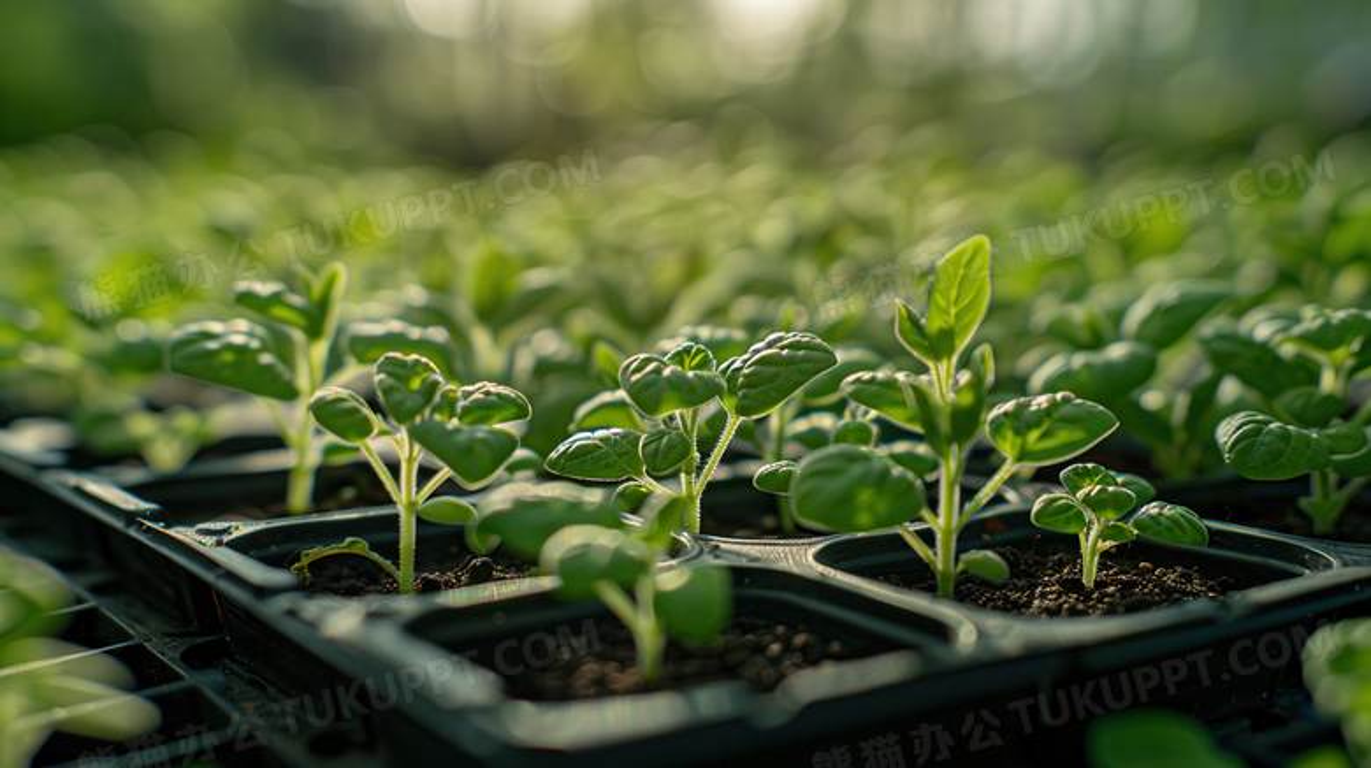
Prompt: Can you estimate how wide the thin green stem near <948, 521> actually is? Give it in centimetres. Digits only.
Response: 0.3

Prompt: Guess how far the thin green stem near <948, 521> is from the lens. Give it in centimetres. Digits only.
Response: 23.7

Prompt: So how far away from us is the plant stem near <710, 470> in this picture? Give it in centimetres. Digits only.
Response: 25.5

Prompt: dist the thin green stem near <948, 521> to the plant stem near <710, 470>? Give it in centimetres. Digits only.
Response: 4.1

